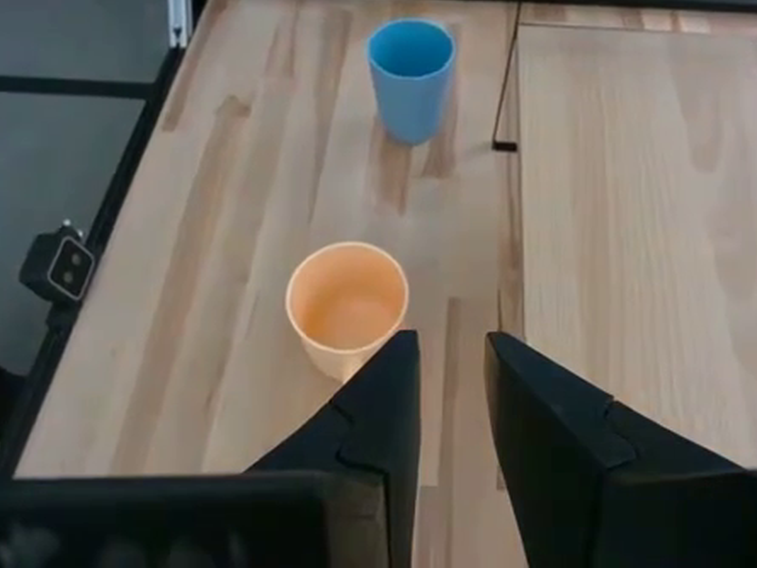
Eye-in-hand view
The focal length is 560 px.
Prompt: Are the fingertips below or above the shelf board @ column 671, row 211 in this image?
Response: below

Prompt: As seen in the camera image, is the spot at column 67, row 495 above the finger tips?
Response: no

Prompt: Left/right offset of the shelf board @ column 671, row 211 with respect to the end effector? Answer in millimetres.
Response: right: 153 mm

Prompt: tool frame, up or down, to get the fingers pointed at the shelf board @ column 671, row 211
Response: down

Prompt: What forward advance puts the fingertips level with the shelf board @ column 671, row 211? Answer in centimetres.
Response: 24.4 cm

